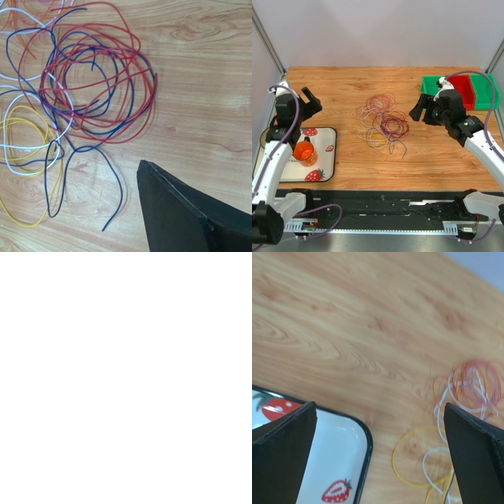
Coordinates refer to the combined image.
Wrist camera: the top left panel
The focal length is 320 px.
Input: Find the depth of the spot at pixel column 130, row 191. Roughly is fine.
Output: That's 35 centimetres.
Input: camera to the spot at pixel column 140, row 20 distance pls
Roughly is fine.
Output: Depth: 35 centimetres.
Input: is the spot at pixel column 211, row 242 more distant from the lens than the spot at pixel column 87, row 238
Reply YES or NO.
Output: NO
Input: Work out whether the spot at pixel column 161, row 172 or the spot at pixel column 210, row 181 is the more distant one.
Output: That's the spot at pixel column 210, row 181.
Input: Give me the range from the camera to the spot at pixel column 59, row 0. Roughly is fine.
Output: Looks like 38 centimetres.
